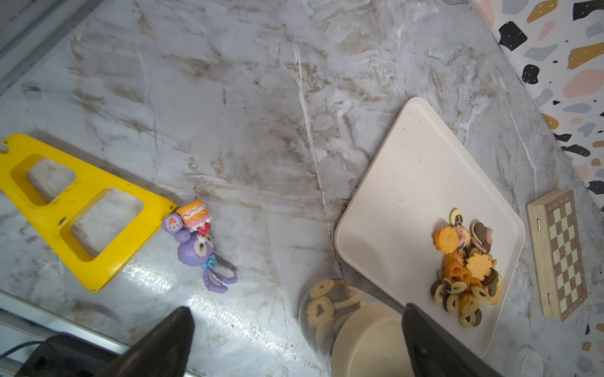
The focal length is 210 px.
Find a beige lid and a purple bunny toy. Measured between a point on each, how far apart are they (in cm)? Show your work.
Beige lid: pixel (370, 347), depth ≈ 16.6 cm
Purple bunny toy: pixel (185, 224), depth ≈ 19.1 cm
Offset across the image ≈ 18.1 cm
Depth offset = 19.1 - 16.6 = 2.5 cm
Distance = sqrt(offset across the image^2 + depth offset^2) = sqrt(18.1^2 + 2.5^2) = 18.3 cm
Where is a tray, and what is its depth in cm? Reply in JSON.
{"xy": [424, 177], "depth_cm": 33.8}
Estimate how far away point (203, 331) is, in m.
0.227
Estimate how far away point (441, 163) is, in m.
0.352
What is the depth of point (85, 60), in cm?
19.4
